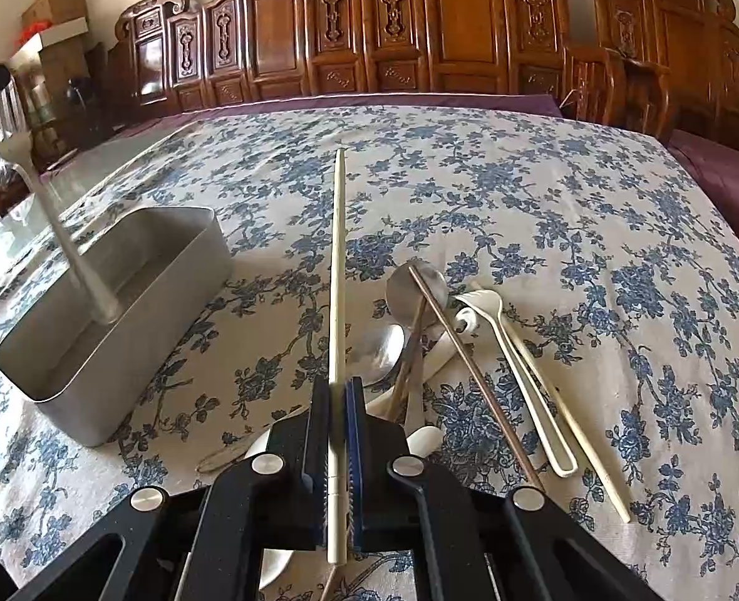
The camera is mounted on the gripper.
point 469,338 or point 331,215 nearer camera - point 469,338
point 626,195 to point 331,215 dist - 34.1 cm
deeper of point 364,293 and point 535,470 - point 364,293
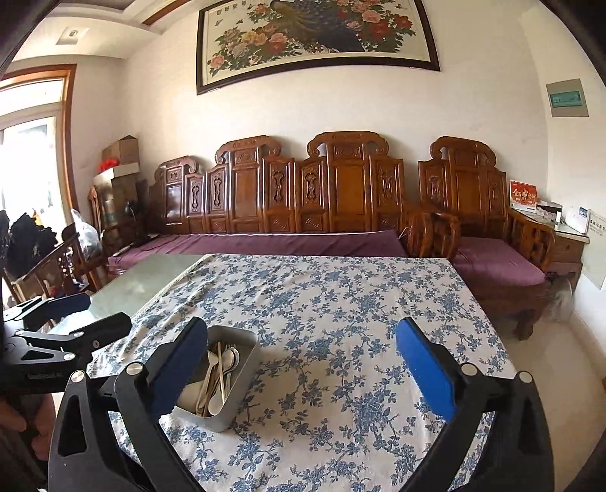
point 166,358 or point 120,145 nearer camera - point 166,358
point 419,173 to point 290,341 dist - 131.1 cm
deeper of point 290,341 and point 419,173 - point 419,173
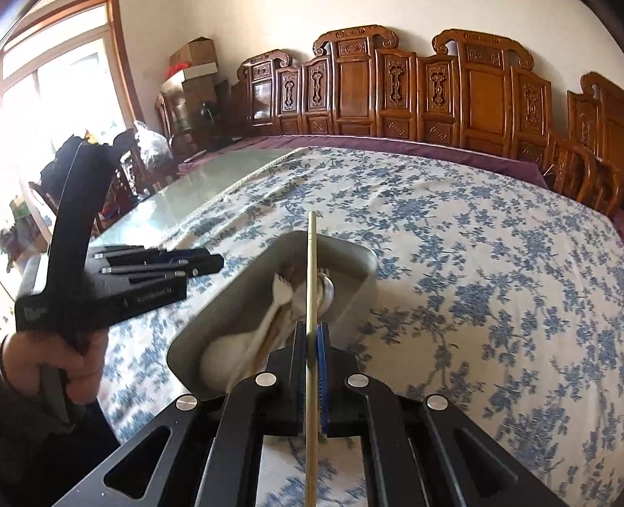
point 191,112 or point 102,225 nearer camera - point 102,225
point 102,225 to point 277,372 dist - 141.2 cm
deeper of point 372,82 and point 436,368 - point 372,82
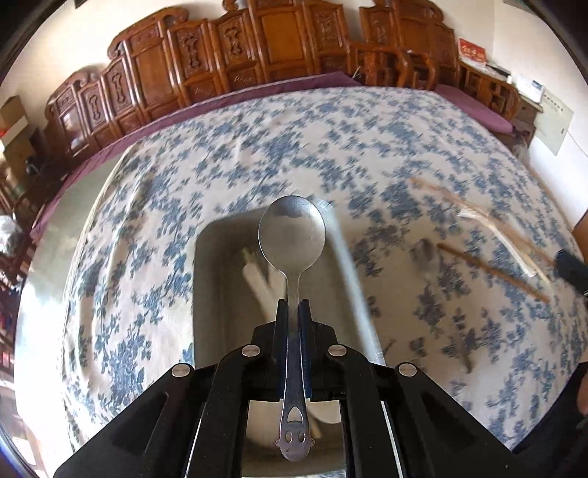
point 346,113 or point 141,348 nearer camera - point 141,348
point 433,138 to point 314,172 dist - 26.7 cm
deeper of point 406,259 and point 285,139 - point 285,139
